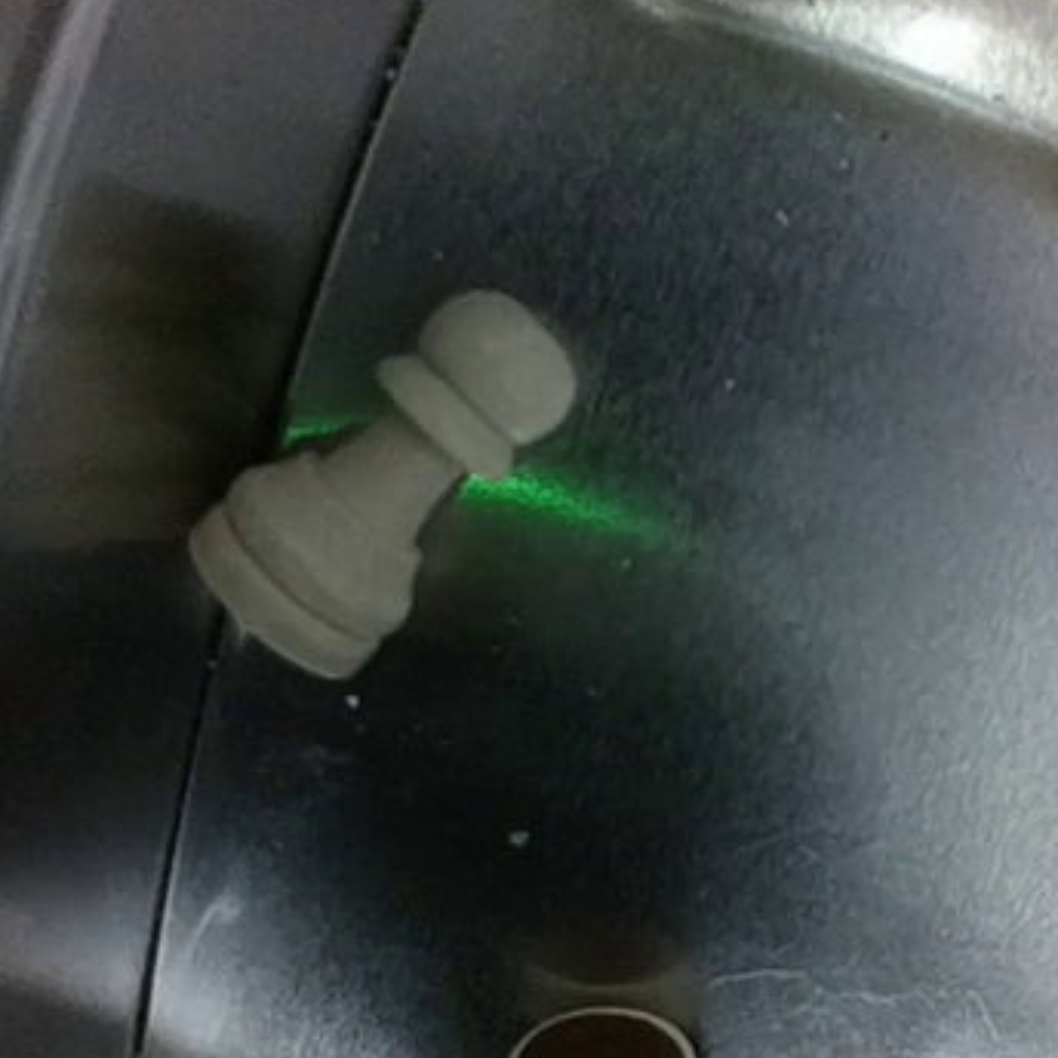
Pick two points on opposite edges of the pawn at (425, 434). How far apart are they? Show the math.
Physical size ≈ 2.8 cm
Edges: (247, 629), (532, 318)
Size in pixels = √((532 − 247)² + (629 − 318)²) = 422 px
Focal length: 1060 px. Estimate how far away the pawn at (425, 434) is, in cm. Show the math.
Depth = focal length × physical size / size in pixels = 1060 × 2.8 / 422 = 7.0 cm
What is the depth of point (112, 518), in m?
0.055
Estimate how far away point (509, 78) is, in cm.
7.4
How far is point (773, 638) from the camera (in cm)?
8.6
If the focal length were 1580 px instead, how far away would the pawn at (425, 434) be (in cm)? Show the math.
Depth = focal length × physical size / size in pixels = 1580 × 2.8 / 422 = 10.5 cm
